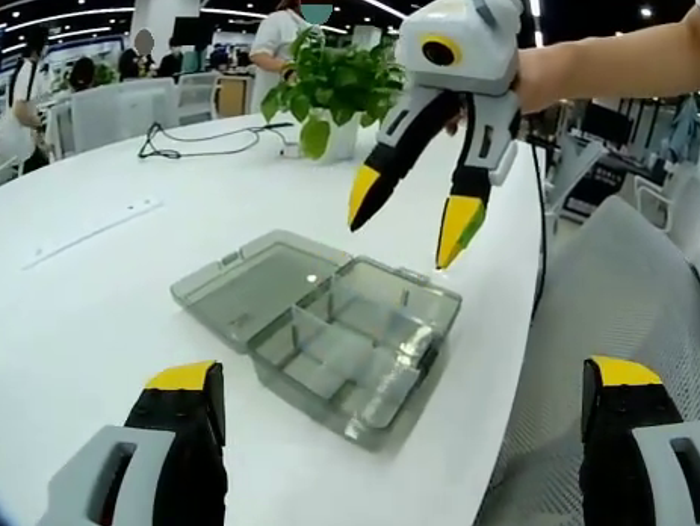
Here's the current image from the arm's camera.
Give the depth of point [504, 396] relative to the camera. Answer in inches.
About 9.3 inches
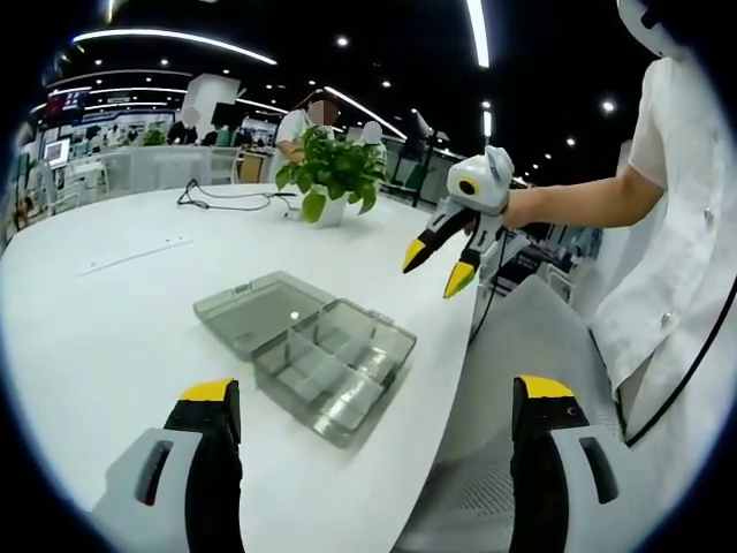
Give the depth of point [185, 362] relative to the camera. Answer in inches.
About 7.5 inches
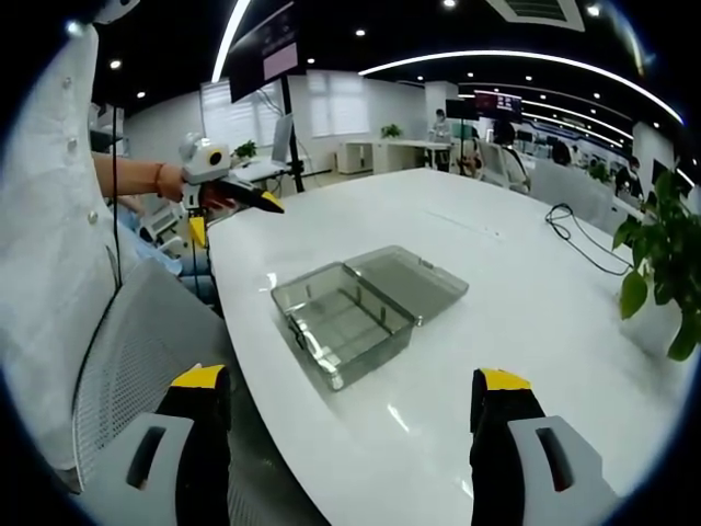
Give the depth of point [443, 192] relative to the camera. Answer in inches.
About 31.5 inches
